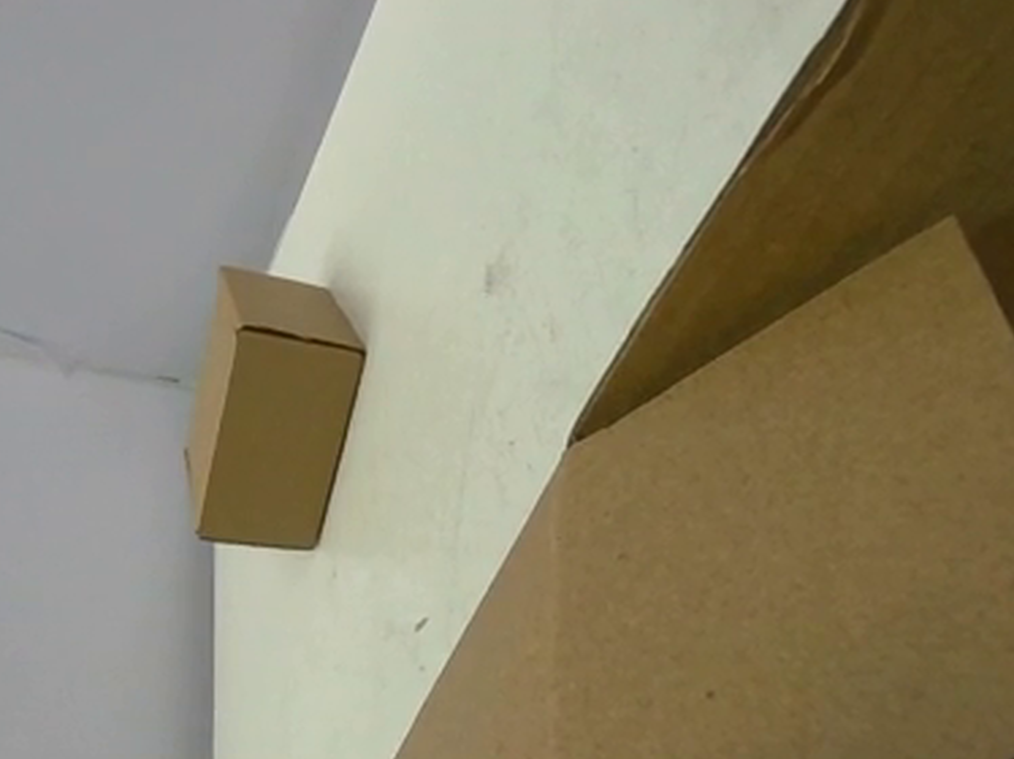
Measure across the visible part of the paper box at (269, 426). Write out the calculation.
Real size ≈ 13.2 cm
Edges: (245, 544), (298, 284)
Size in pixels = √((298 − 245)² + (544 − 284)²) = 265 px
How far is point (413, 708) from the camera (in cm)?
38.2
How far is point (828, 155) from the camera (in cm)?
9.6
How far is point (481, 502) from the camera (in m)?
0.342
